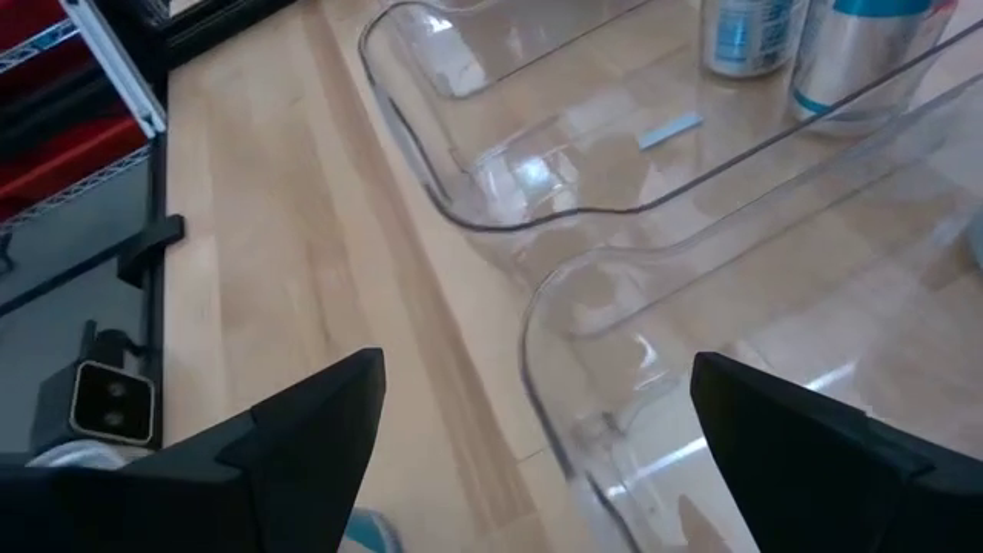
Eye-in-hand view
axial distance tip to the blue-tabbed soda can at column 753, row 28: 19.2 centimeters
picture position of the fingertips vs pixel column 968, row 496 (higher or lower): higher
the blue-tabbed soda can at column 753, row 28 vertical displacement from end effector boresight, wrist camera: 8.7 centimeters up
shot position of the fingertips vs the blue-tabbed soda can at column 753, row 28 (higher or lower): lower
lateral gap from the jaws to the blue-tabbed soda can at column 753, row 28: 12.4 centimeters to the right
